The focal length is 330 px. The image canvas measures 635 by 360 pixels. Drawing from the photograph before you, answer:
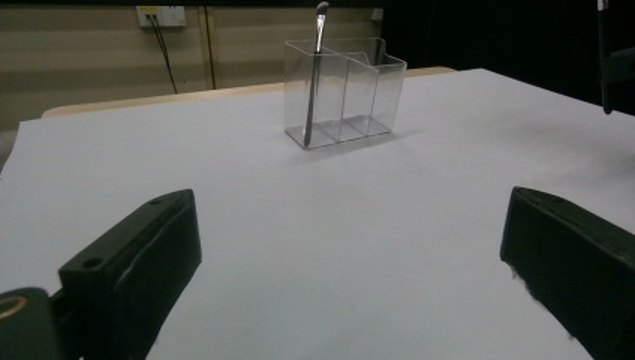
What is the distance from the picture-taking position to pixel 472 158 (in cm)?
36.3

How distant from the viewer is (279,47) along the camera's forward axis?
1600mm

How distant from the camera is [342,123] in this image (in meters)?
0.354

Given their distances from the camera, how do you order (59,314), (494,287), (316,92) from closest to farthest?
(59,314) → (494,287) → (316,92)

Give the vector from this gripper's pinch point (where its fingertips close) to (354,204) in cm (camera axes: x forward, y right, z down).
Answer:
(16.4, 2.1, 1.5)

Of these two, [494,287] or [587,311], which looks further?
[494,287]

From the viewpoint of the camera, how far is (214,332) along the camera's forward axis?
0.175m

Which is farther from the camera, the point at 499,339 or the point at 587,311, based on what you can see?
the point at 499,339

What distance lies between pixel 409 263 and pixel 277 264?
92 millimetres

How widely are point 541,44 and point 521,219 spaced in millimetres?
1249

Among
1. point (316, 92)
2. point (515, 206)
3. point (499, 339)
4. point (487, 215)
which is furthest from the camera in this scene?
point (316, 92)

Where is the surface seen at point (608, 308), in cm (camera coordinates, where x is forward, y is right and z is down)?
(6.3, 5.8, 2.5)

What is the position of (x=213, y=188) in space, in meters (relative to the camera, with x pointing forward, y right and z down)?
(0.283, -0.090, 0.008)

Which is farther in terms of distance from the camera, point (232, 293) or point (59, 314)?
point (232, 293)

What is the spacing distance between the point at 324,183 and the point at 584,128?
0.417 metres

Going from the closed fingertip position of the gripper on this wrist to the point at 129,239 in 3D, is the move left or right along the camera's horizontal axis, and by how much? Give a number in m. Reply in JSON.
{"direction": "left", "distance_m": 0.048}

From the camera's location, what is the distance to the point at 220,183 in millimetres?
289

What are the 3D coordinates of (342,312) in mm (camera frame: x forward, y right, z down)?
(191, 15, 79)

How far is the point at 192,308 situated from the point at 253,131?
234 mm

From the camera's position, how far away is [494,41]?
1183 millimetres

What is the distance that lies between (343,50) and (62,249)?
320 mm

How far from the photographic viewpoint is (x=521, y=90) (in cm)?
59.0

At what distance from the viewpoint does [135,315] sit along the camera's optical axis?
0.062 metres

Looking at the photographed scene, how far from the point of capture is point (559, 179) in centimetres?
34.0

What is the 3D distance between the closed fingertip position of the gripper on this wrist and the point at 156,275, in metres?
0.064

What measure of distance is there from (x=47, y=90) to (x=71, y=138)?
1.160 m

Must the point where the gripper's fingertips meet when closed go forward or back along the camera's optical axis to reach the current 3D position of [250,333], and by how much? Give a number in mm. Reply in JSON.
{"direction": "forward", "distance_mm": 64}
